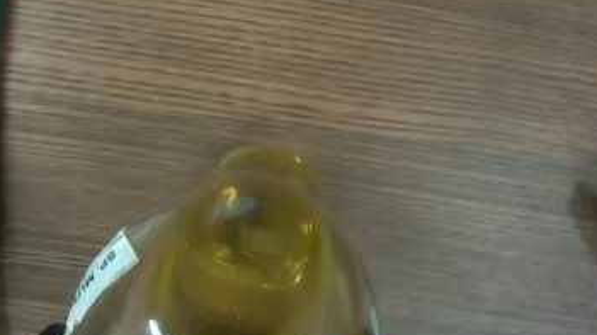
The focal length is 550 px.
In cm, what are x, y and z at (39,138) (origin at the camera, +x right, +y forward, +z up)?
(-9.7, 19.4, 1.1)

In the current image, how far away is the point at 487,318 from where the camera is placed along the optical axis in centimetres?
24.3

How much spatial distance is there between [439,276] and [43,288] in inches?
6.19

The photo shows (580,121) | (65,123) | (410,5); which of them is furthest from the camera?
(580,121)

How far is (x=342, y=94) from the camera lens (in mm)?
219

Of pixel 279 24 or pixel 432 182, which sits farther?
pixel 432 182

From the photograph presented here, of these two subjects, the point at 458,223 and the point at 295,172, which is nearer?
the point at 295,172

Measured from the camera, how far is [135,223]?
205 millimetres

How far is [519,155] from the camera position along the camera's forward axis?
0.238m

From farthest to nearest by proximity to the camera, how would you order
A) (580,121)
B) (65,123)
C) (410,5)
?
(580,121)
(410,5)
(65,123)

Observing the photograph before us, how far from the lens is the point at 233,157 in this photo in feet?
0.689

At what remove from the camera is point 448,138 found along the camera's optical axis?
0.230 meters

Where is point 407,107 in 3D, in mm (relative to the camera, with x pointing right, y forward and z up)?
(41, 225, 23)

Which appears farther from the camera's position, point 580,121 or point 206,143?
point 580,121

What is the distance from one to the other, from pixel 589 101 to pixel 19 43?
0.738 ft

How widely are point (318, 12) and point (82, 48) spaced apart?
0.297 ft

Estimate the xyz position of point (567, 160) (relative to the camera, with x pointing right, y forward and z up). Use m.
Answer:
(0.107, 0.243, 0.003)

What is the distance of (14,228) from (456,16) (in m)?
0.190

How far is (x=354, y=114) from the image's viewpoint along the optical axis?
0.221 m

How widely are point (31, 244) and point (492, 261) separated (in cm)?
18.3

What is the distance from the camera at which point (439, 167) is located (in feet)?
0.757

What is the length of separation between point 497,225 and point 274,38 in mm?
118

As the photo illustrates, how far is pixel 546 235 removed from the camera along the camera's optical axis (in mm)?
244
